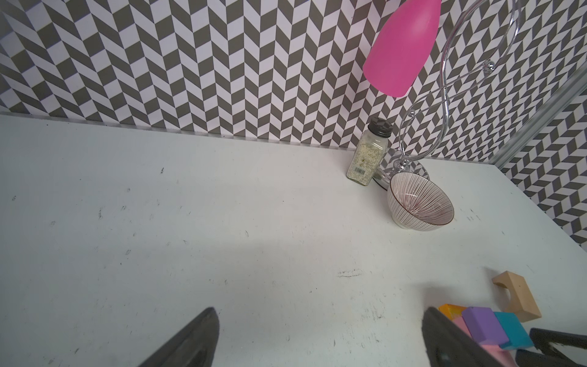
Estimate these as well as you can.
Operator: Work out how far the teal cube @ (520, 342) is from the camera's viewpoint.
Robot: 20.4cm
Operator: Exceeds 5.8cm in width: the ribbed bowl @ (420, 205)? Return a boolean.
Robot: true
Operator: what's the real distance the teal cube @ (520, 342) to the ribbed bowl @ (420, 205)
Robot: 22.8cm
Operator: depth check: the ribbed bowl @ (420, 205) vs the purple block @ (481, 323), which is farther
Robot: the ribbed bowl
